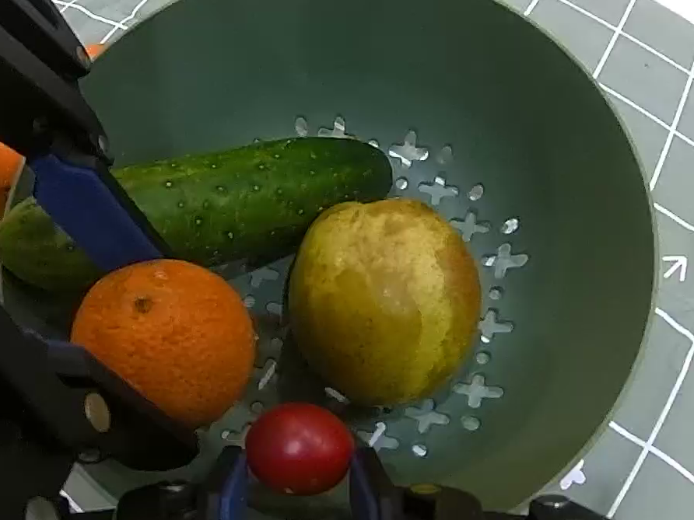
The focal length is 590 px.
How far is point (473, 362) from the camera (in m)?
0.213
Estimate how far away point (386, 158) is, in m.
0.219
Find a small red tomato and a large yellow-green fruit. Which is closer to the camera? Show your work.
Small red tomato: pixel (298, 446), depth ≈ 14.0 cm
Large yellow-green fruit: pixel (384, 292), depth ≈ 16.5 cm
Comparison: 14.0 < 16.5
Answer: small red tomato
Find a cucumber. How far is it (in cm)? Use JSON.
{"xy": [250, 200], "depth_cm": 18.0}
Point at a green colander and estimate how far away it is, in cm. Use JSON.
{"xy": [492, 127], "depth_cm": 20.4}
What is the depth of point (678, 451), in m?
0.193
